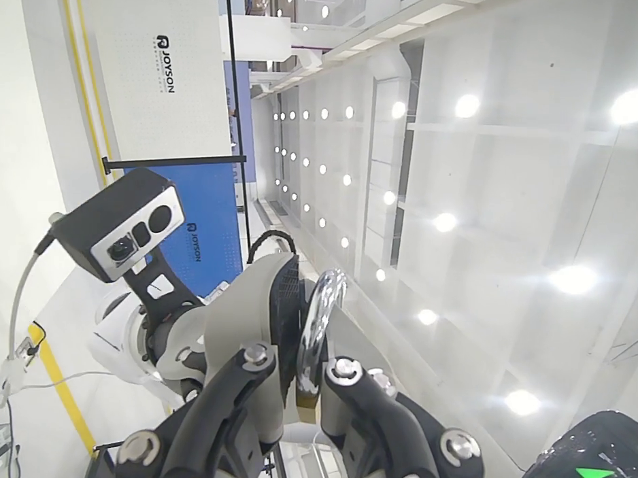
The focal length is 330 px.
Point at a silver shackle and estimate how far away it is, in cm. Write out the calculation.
Pixel: (323, 311)
Edge pixels: (301, 390), (334, 269)
Size in the image = √((334 − 301)² + (390 − 269)²) = 125 px
Real size ≈ 4.7 cm
Distance = focal length × real size ÷ size in the image = 330 × 4.7 ÷ 125 = 12.4 cm
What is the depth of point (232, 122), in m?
2.764
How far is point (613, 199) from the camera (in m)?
3.392
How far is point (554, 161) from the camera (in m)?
3.730
